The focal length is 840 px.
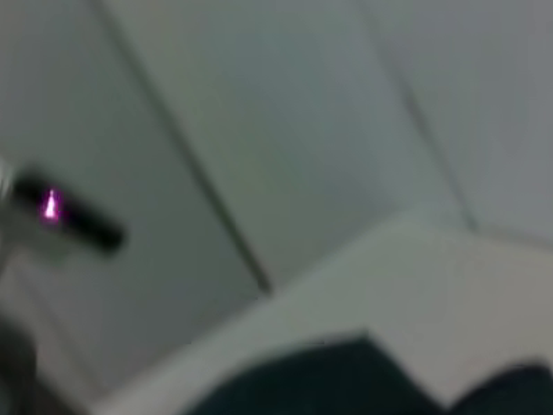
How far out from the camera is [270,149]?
1034 millimetres

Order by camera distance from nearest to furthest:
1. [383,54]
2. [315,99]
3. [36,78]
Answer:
[383,54], [315,99], [36,78]

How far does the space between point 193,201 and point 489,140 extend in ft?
2.982

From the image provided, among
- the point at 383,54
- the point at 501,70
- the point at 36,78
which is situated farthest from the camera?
the point at 36,78

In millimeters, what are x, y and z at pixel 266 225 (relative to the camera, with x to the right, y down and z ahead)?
(-15, 28, 1274)

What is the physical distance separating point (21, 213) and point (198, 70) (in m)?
0.650

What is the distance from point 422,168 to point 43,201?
0.411m

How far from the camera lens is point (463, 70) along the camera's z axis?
61.9 cm

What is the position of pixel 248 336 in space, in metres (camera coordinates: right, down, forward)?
(-0.027, 0.126, 0.819)

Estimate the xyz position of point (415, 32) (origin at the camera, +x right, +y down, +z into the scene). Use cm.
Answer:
(10.4, -13.2, 63.7)

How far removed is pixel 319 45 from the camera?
2.503 feet

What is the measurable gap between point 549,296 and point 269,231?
0.669 metres

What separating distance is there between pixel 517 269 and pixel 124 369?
1012mm

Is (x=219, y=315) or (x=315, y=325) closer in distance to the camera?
(x=315, y=325)

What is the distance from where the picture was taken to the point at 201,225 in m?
1.518

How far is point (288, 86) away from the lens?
87.1cm

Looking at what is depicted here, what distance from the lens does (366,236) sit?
95.5 cm

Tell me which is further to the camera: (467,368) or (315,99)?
(315,99)

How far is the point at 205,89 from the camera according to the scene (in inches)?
42.67

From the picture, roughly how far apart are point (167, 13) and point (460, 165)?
470 mm

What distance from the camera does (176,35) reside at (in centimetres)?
104.3

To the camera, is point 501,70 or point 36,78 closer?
point 501,70

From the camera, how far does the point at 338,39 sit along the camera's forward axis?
729 mm
